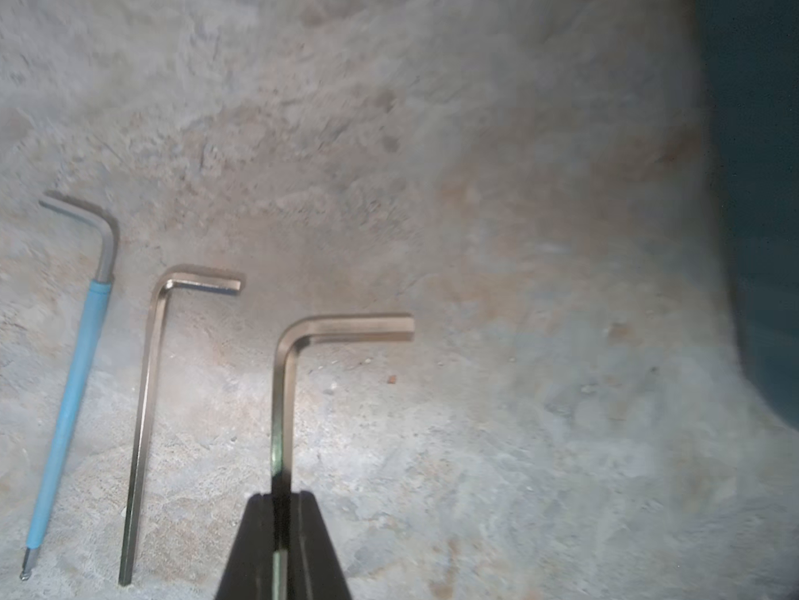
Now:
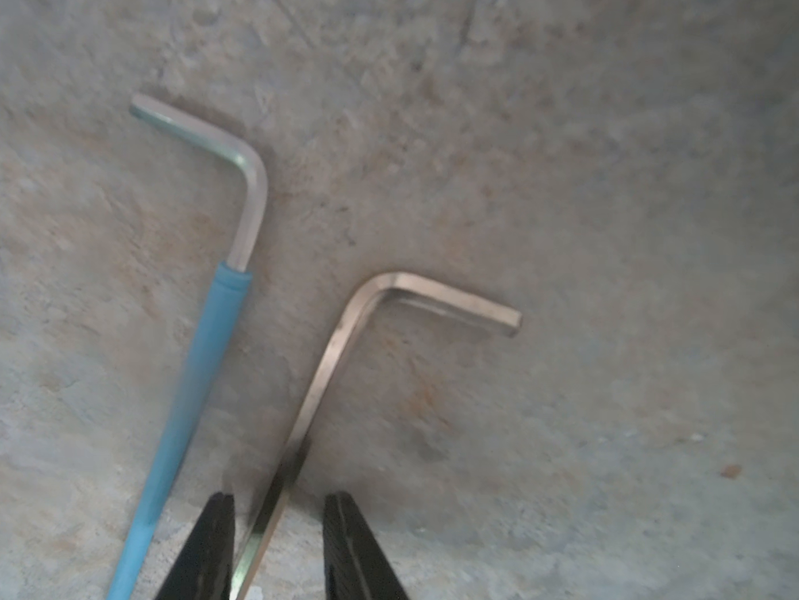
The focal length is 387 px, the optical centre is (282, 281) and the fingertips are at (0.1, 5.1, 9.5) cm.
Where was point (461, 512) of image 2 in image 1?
[255, 424]
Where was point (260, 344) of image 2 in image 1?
[121, 327]
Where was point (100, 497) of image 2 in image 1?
[27, 445]
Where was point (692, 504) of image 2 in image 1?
[379, 403]
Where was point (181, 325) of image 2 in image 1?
[75, 319]
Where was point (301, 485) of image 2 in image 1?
[156, 418]
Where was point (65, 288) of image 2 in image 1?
[4, 302]
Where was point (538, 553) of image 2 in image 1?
[306, 448]
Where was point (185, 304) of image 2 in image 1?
[76, 306]
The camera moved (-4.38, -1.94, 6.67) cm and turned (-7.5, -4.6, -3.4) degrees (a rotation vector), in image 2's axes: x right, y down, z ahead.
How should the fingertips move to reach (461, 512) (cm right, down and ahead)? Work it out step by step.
Match in image 1: (255, 424)
Lens distortion: small
Corrected for the turn = (255, 424) rotated by (7.5, 4.6, 3.4) degrees = (280, 368)
Shift in x = 280 − 461 = -181 px
Pixels from centre = 280 − 282 = -2 px
Depth = (focal length × move right − pixels from centre × move ahead) / shift = (387 × (-4.38) − (-2) × 6.67) / (-181) = (-1695.06 − (-13.34)) / (-181) = -1681.72 / (-181) = 9.3 cm
Right of the camera ≈ 4.3 cm
Down from the camera ≈ 5.2 cm
Offset = (right, down, depth) − fingertips = (4.3, 5.2, 9.3) − (0.1, 5.1, 9.5) = (4.2, 0.1, -0.2) cm
If I closed now, would that point be between the fingertips? maybe
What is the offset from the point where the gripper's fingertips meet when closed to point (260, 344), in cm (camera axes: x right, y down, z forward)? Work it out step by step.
Match in image 1: (121, 327)
Lens distortion: small
Corrected for the turn = (121, 327) rotated by (7.5, 4.6, 3.4) degrees = (156, 267)
Shift in x = 156 − 260 = -104 px
Pixels from centre = 156 − 282 = -126 px
Depth = (focal length × move right − pixels from centre × move ahead) / shift = (387 × (-4.38) − (-126) × 6.67) / (-104) = (-1695.06 − (-840.42)) / (-104) = -854.64 / (-104) = 8.2 cm
Right of the camera = (x − centre x) × depth / focal length = (260 − 282) × 8.2 / 387 = -0.5 cm
Down from the camera = (y − centre y) × depth / focal length = (344 − 281) × 8.2 / 387 = 1.3 cm
Offset = (right, down, depth) − fingertips = (-0.5, 1.3, 8.2) − (0.1, 5.1, 9.5) = (-0.6, -3.8, -1.3) cm
If I closed now, would that point be between the fingertips? no
